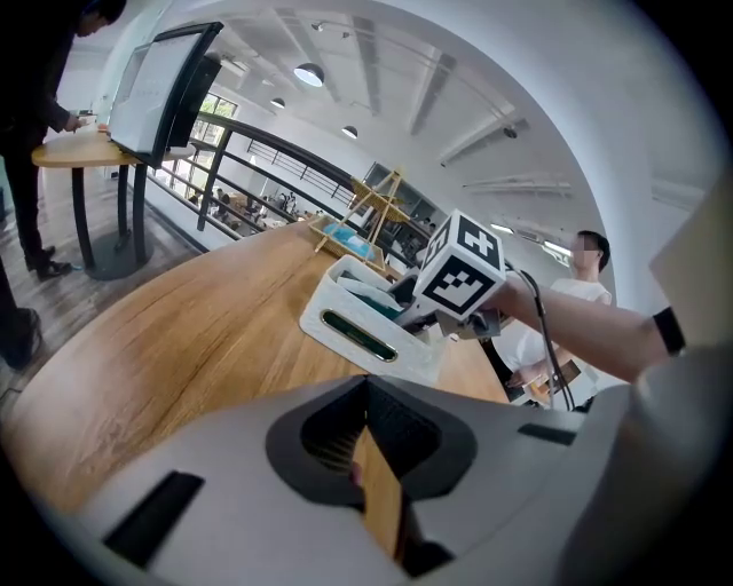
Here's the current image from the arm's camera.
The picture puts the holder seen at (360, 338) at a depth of 24.0 cm.
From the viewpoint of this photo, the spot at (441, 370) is 40.1 cm away.
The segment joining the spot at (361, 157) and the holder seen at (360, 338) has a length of 625.0 cm.
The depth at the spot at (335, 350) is 25.9 cm.
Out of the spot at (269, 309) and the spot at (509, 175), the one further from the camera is the spot at (509, 175).
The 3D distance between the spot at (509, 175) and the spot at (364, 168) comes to 416.3 cm.
